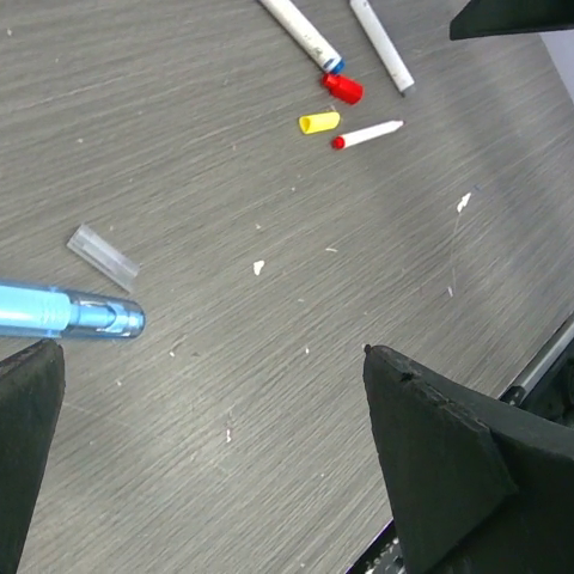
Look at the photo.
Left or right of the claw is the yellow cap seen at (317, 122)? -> Right
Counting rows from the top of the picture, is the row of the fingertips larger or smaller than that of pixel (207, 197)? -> Larger
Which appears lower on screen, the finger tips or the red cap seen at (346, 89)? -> The finger tips
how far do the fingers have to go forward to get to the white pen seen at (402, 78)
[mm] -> Approx. 333 millimeters
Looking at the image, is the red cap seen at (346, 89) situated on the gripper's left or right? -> Right
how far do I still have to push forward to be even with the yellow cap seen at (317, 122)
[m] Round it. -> Approx. 0.25 meters
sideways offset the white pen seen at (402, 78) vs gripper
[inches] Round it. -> Right: 6 inches
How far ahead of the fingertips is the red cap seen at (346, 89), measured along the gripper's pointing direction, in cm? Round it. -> Approx. 29 centimeters
